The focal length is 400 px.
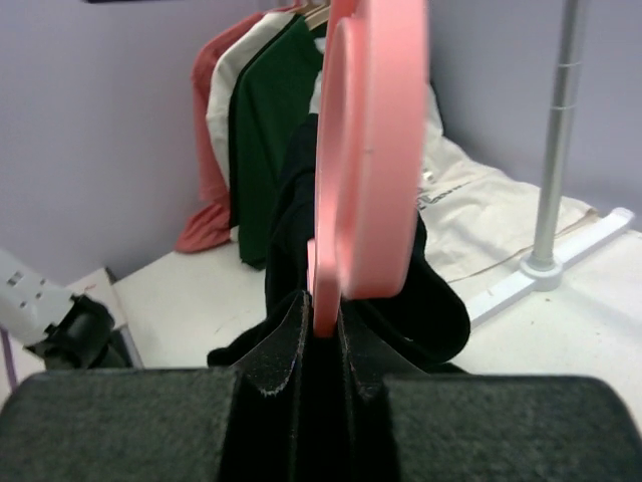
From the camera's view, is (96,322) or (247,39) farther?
(247,39)

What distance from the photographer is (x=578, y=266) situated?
570mm

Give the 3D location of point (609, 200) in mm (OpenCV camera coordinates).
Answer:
(467, -78, 649)

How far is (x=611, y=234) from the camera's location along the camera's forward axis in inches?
23.07

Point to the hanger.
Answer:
[371,151]

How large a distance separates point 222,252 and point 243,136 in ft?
0.884

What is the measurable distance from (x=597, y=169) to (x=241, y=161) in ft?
1.878

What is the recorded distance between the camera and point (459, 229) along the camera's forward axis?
66.1 cm

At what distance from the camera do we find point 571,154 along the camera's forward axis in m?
0.661

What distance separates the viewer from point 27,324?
43.1cm

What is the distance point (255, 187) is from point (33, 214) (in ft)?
1.341

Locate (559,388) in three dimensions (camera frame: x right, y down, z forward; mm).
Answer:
(20, 12, 34)

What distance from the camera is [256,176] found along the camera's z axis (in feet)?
1.953

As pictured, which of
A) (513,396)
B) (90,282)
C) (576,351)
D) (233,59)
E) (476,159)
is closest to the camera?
(513,396)

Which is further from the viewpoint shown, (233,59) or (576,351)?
(233,59)

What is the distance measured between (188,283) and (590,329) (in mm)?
625

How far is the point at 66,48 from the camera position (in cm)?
60.5

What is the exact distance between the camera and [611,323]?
19.35 inches
